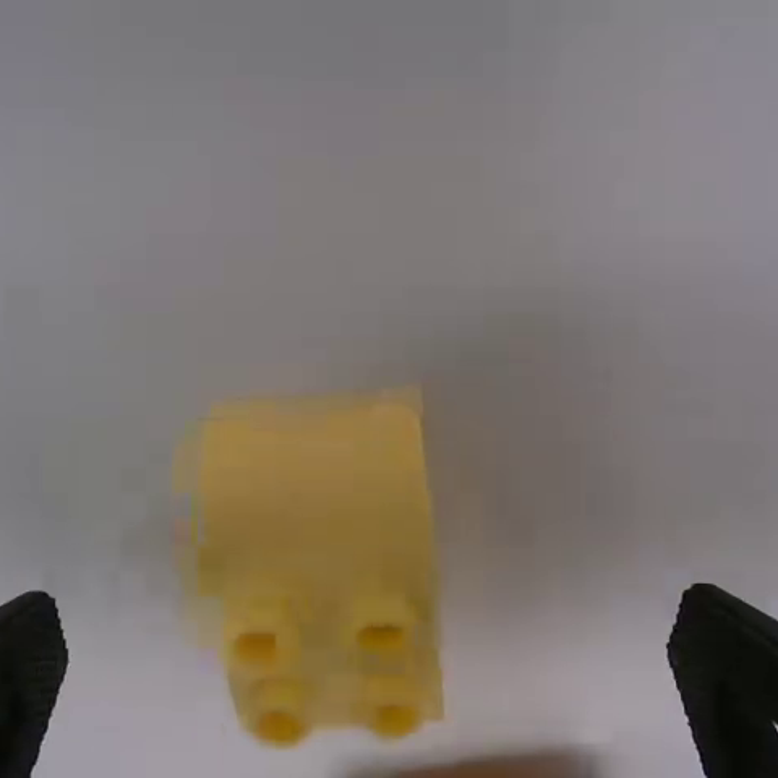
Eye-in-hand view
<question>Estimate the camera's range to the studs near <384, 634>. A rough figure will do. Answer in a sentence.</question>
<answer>The camera is separated from the studs near <384, 634> by 0.09 meters.</answer>
